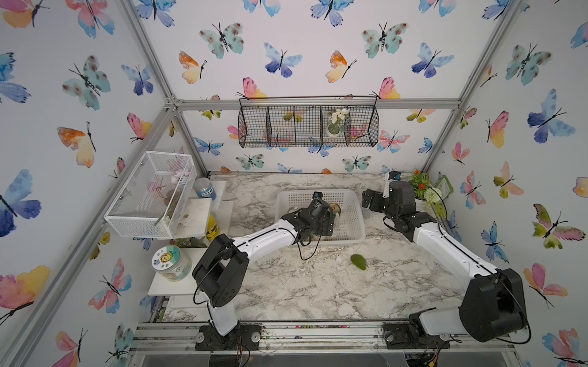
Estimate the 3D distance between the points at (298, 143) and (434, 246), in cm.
64.3
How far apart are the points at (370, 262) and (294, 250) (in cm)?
30.7
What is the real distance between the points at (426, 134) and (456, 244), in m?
0.727
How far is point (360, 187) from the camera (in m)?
1.179
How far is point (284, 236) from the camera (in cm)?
58.9
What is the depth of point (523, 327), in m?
0.433
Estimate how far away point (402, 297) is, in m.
0.840
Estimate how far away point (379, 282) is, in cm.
87.2
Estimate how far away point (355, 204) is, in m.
0.988
